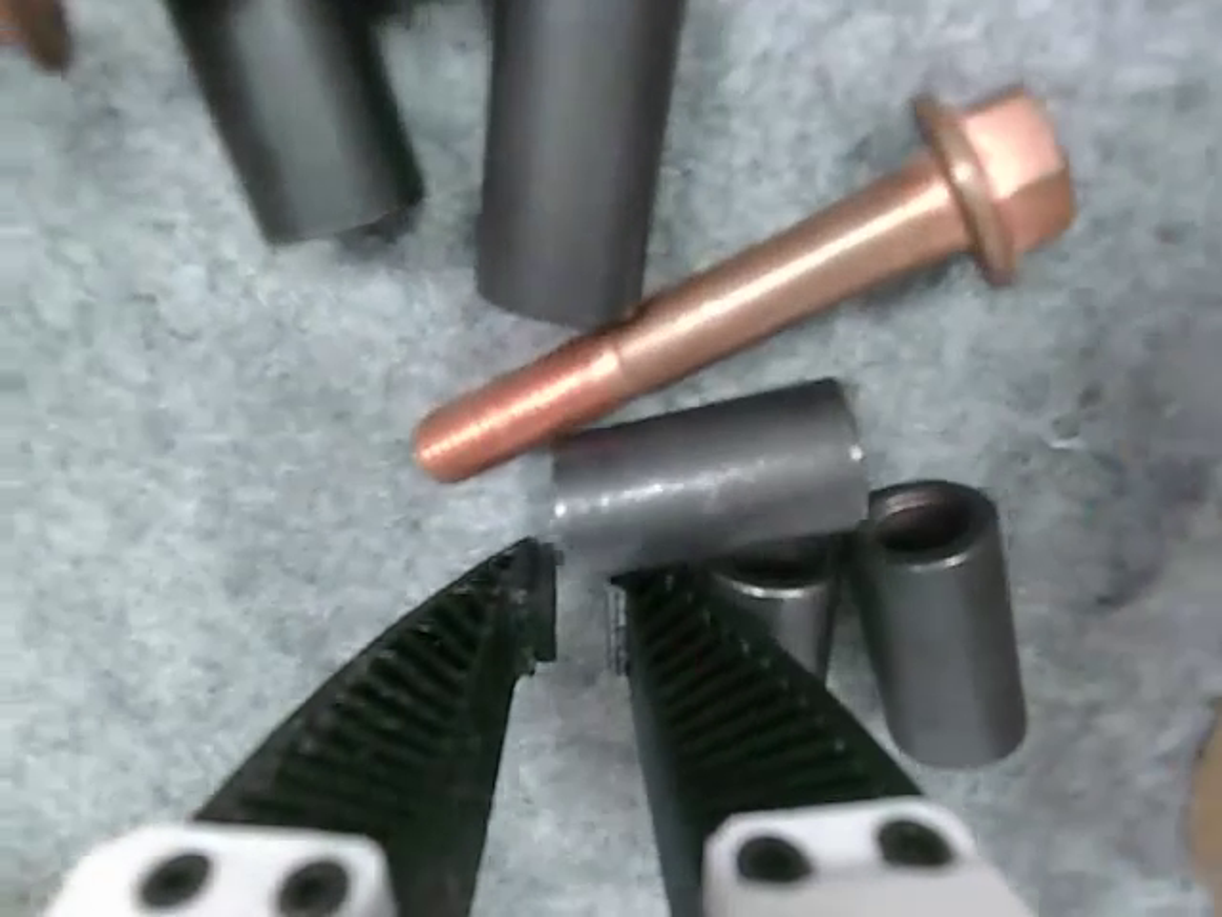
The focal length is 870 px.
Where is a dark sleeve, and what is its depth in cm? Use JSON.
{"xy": [707, 480], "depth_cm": 9.7}
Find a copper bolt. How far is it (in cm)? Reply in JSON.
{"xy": [764, 268], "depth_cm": 9.0}
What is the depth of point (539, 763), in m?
0.139
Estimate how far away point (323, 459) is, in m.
0.115
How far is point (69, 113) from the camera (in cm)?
9.7
